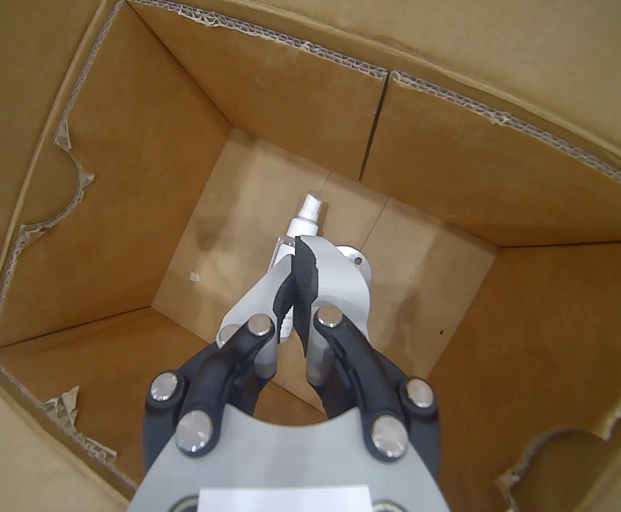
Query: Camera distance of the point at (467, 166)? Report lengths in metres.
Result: It's roughly 0.138 metres from the lens.
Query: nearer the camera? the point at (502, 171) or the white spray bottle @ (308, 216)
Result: Going with the point at (502, 171).
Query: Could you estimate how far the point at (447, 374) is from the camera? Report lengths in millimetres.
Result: Depth: 223 millimetres.
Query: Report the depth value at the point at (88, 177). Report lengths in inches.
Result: About 5.9 inches.
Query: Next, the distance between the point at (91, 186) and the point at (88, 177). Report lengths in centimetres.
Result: Straight line: 0.6 centimetres.
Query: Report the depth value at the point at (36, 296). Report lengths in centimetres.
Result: Somewhere near 14.8 centimetres.
